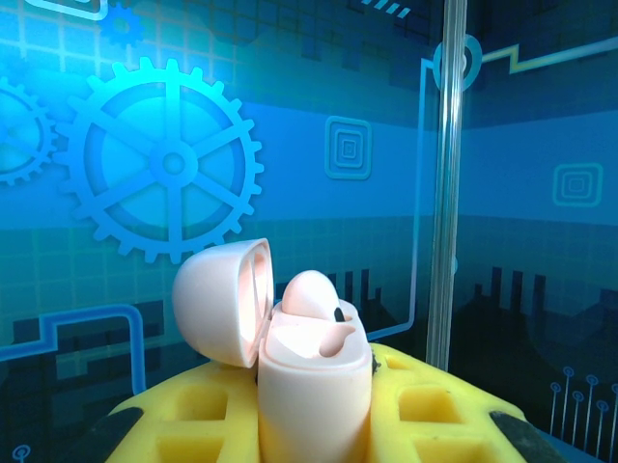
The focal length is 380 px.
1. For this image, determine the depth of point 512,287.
76.9 centimeters.
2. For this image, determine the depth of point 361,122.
73.7 centimeters.
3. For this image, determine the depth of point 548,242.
70.7 centimeters.
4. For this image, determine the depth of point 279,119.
63.6 centimeters.
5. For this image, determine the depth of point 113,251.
50.9 centimeters.
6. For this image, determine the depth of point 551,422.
71.7 centimeters.
